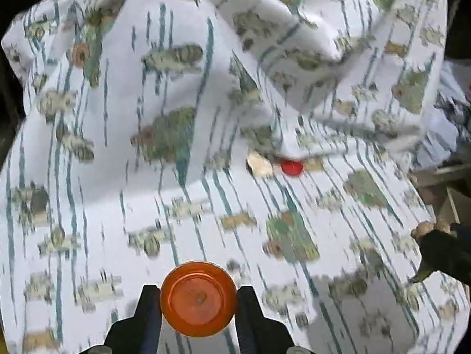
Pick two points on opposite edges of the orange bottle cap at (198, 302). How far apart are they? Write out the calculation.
Physical size ≈ 3.0 cm
Edge pixels: (198, 261), (198, 337)
Size in the image = 337 - 261 = 76 px
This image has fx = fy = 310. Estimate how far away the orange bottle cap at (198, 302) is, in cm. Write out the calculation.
Depth = focal length * physical size / size in the image = 310 * 3.0 / 76 = 12.2 cm
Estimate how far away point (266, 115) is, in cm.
33.5
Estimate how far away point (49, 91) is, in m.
0.267
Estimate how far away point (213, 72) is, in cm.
26.6
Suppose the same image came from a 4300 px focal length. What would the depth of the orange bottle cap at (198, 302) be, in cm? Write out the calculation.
Depth = focal length * physical size / size in the image = 4300 * 3.0 / 76 = 169.7 cm
